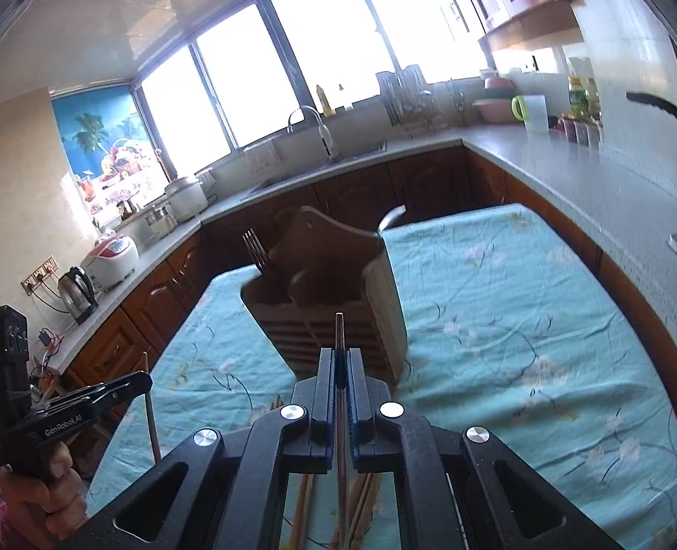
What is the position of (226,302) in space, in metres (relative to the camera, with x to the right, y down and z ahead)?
(-0.245, 0.059, 0.586)

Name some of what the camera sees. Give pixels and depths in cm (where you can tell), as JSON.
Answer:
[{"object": "holder", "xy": [331, 299], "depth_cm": 25.9}, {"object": "fork", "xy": [254, 248], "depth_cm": 31.2}, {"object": "spoon", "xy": [390, 219]}, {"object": "thin metal chopstick", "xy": [339, 331], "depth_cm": 13.7}, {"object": "teal floral tablecloth", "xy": [514, 317], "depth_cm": 29.0}, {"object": "rice cooker", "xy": [111, 258], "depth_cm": 97.6}]

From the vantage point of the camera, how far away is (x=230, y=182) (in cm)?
187.7

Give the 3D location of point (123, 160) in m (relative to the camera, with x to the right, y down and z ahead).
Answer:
(-1.645, -0.900, 1.566)

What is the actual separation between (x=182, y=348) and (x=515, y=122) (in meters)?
1.661

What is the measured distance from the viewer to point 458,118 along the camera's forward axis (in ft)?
4.173

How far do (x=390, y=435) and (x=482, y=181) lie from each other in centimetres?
108.9

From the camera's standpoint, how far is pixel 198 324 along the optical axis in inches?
21.59

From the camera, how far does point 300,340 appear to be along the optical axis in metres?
0.296

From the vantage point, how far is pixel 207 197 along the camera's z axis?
189.0 centimetres

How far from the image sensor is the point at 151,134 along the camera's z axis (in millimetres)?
1836

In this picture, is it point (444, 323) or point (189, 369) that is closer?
point (444, 323)

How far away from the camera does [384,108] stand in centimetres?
143.4

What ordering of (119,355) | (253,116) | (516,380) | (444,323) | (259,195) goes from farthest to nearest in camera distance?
(253,116) → (259,195) → (119,355) → (444,323) → (516,380)

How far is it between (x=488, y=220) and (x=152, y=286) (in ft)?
4.274

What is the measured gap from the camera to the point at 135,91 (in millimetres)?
1593

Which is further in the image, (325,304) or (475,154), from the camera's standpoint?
(475,154)

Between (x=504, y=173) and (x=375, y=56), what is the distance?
138.8 cm
